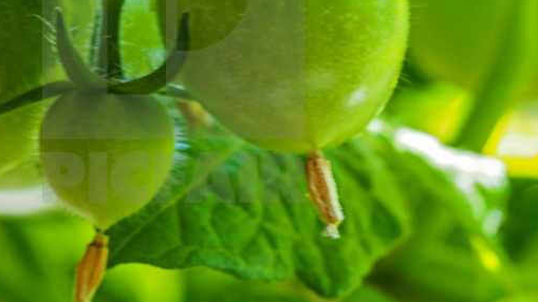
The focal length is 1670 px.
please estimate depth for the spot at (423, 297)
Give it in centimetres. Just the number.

29.4

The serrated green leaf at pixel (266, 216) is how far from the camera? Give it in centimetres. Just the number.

21.2

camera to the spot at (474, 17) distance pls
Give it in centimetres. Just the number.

29.3

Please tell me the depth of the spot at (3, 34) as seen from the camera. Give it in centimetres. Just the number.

19.0

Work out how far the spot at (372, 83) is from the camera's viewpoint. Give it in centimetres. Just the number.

17.3

